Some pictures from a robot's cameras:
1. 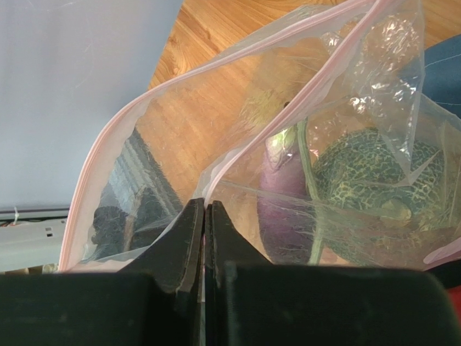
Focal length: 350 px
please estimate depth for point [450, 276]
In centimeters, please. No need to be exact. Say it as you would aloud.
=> thirty-one centimetres
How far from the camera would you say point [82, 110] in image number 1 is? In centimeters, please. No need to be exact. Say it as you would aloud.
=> seventy-four centimetres
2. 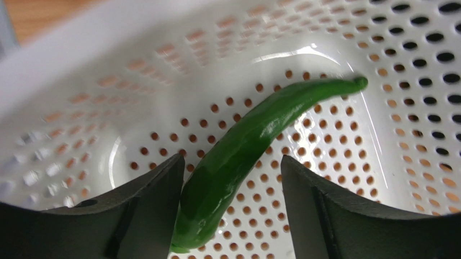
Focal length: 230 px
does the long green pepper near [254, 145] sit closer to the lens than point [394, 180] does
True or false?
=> true
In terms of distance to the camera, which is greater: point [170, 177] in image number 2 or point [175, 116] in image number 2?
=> point [175, 116] in image number 2
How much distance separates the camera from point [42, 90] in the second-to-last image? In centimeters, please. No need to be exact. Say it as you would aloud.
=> sixty-seven centimetres
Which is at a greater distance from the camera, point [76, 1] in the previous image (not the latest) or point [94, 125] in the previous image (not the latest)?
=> point [94, 125] in the previous image (not the latest)
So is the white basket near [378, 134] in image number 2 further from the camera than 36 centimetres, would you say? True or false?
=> false
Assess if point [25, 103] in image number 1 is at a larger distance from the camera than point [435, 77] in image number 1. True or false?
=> true
